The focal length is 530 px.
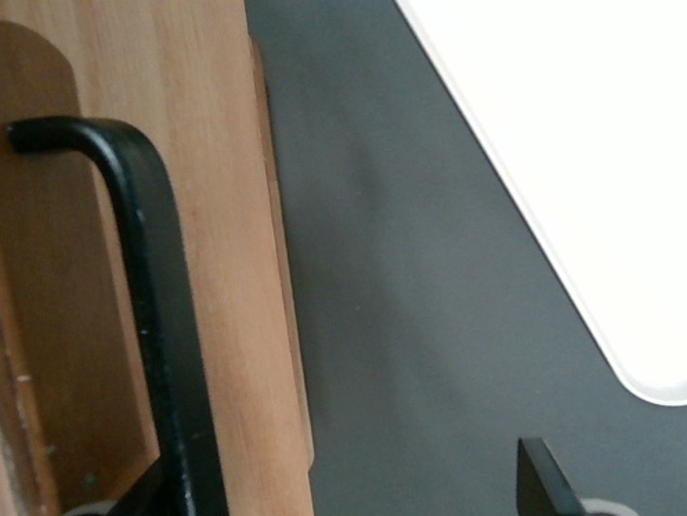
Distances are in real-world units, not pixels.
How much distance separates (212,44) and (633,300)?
289mm

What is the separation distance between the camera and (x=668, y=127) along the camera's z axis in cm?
30.5

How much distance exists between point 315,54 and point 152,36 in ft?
0.724

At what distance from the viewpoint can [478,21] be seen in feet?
1.102

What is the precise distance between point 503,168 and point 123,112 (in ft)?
0.821

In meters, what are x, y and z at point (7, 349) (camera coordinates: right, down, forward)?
(-0.073, 0.020, 0.122)

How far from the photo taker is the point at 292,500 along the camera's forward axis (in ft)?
0.707

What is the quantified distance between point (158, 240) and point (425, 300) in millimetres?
294

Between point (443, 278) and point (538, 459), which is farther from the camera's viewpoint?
point (443, 278)

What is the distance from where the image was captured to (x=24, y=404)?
0.123 metres

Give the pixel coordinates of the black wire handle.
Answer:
[162,334]

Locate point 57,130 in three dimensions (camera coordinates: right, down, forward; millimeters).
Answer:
(-62, -28, 122)

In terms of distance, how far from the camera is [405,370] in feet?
1.345

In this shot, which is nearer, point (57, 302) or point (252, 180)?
point (57, 302)

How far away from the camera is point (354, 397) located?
433 millimetres

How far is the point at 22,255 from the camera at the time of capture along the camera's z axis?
12.8 cm

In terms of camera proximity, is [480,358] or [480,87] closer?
[480,87]

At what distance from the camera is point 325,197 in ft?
1.336
